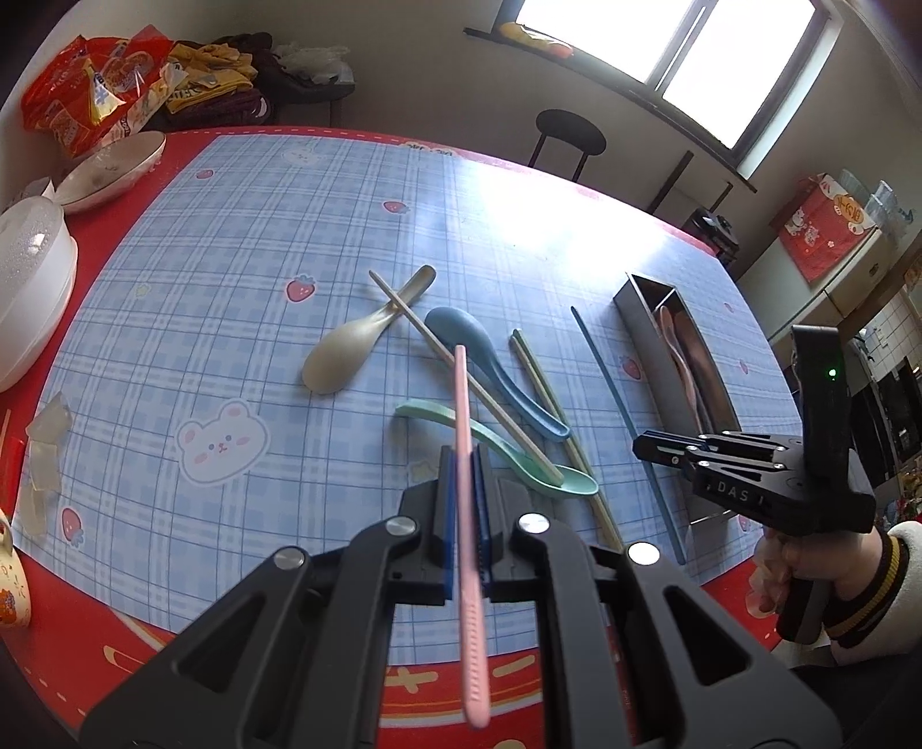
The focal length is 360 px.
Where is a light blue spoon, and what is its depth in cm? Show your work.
Position in the image: (453, 326)
Edge pixels: (436, 308), (566, 438)
Size in the image = sqrt((566 - 436)**2 + (438 - 308)**2) = 184 px
Physical size ~ 14.4 cm
Depth = focal length * physical size / size in the image = 360 * 14.4 / 184 = 28.2 cm
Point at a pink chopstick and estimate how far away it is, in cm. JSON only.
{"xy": [475, 646], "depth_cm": 5.4}
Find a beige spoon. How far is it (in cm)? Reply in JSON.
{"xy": [344, 350], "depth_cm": 23.3}
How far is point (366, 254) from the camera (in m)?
0.313
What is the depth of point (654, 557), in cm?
6.0
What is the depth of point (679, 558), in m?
0.238
